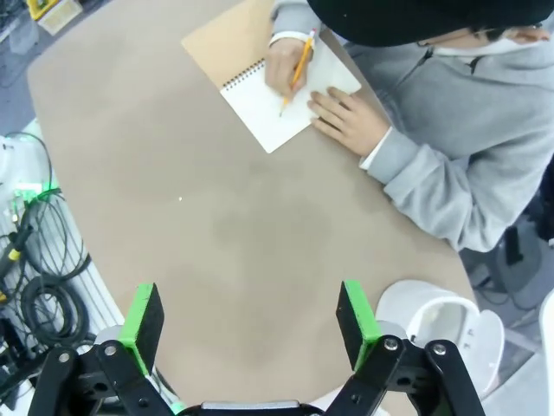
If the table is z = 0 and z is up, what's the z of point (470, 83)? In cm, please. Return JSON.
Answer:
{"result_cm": 13.9}
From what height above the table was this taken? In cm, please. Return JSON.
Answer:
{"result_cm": 52.0}
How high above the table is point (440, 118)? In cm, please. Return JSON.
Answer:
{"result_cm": 5.4}
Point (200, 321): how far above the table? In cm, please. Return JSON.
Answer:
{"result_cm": 0.0}
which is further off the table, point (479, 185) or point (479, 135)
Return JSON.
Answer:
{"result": "point (479, 135)"}
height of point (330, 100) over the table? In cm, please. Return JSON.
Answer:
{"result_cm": 2.7}
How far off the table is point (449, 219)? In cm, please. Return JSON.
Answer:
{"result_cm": 6.2}
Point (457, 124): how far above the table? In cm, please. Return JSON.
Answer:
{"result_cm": 7.9}
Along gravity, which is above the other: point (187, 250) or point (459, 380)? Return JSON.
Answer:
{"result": "point (459, 380)"}
